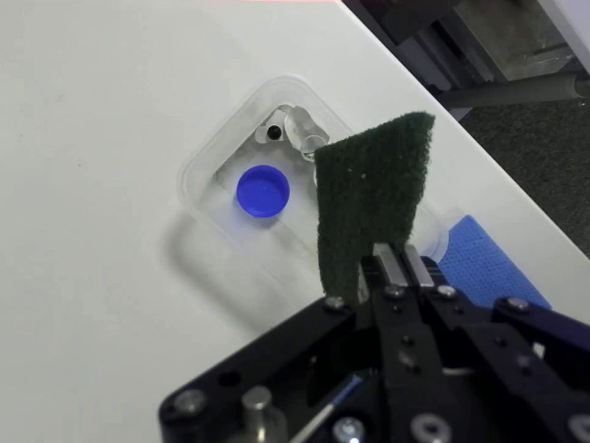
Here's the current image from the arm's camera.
Input: distance camera the container near (x=191, y=179)
Output: 0.340 m
Input: Which one is less deep in the scene, the fabric near (x=371, y=191) or the blue cap near (x=263, y=191)?
Output: the fabric
Input: When you look at this picture and think about how far things are from the camera, which would you say is nearer, pixel (x=555, y=127) or pixel (x=81, y=87)?
Output: pixel (x=81, y=87)
